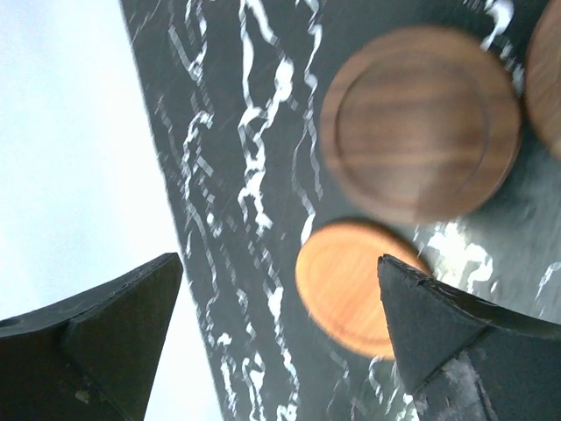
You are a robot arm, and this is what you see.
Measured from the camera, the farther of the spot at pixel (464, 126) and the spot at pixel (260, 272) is the spot at pixel (260, 272).
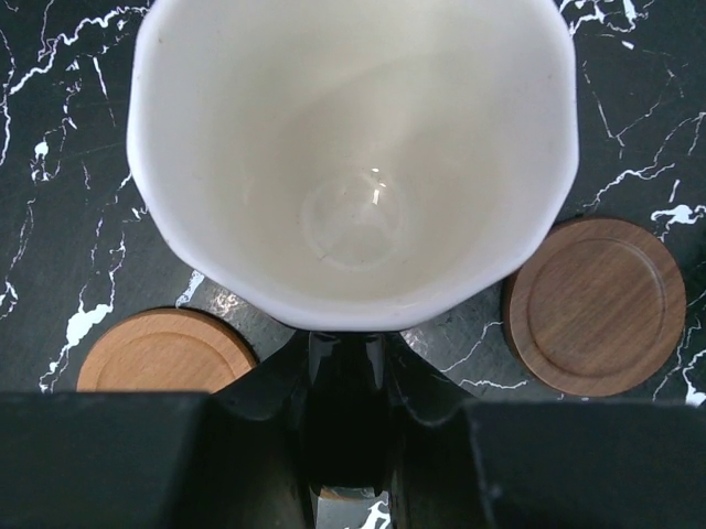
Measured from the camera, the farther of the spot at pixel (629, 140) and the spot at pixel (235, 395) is the spot at pixel (629, 140).
